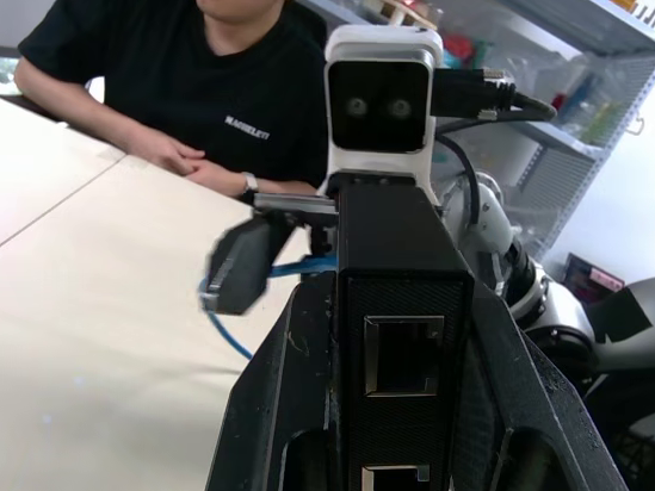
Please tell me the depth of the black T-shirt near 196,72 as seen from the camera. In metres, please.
around 0.846m

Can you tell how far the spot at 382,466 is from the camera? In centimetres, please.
around 7.8cm

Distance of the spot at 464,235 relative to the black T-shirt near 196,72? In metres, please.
around 0.714m

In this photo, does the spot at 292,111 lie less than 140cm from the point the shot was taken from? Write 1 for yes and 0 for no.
1

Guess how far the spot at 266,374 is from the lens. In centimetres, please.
around 7.1cm

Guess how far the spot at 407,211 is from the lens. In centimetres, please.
around 9.9cm

